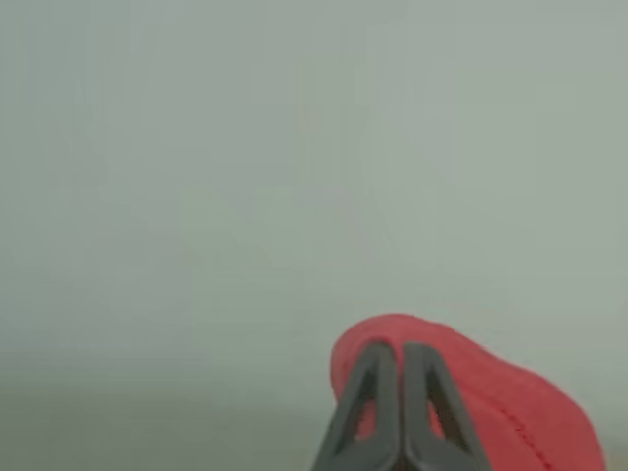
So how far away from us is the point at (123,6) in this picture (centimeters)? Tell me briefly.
The estimated depth of the point at (123,6) from the camera is 43.1 cm.

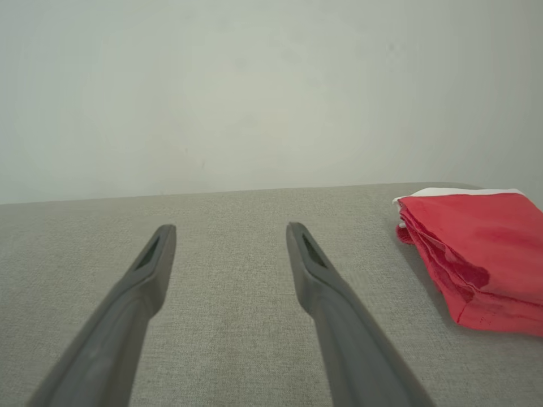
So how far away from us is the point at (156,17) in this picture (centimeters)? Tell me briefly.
The estimated depth of the point at (156,17) from the camera is 50.2 cm.

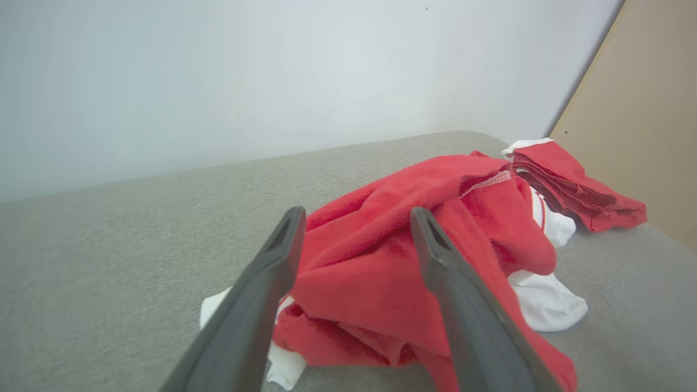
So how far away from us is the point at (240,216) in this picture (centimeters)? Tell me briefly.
The estimated depth of the point at (240,216) from the camera is 24.1 cm.

